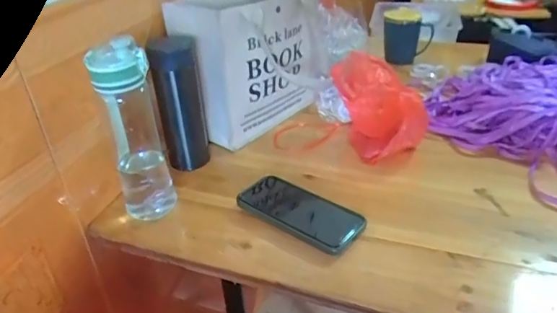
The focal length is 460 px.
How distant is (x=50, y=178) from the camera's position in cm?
54.5

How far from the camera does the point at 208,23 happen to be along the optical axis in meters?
0.67

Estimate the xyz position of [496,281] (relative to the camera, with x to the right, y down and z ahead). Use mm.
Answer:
(235, 135, 490)

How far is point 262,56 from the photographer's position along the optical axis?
71.1cm

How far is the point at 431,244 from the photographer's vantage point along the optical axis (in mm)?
548

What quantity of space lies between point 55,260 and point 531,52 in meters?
0.99

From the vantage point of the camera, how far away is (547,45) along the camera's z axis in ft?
3.16

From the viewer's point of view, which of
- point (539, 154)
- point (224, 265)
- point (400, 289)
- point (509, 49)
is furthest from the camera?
point (509, 49)

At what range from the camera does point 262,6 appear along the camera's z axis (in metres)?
0.67

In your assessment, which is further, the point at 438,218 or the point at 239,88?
the point at 239,88

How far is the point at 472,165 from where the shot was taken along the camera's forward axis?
683 mm

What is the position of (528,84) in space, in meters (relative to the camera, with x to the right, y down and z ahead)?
(0.409, -0.118, 0.746)

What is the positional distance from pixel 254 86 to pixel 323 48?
14.3cm

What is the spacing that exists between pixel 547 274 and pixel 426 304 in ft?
0.47

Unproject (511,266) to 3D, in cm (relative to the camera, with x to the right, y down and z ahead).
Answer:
(26.0, 12.2, 50.7)

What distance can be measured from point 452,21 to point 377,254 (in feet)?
4.80

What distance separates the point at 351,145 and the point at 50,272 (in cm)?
47.4

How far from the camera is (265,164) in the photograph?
71.2 cm

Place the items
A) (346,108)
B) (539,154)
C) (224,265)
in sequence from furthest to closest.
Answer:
(346,108), (539,154), (224,265)

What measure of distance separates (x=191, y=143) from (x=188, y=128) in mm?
26

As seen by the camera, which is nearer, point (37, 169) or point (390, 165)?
point (37, 169)

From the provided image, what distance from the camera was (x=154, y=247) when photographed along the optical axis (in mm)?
575

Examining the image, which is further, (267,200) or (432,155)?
(267,200)
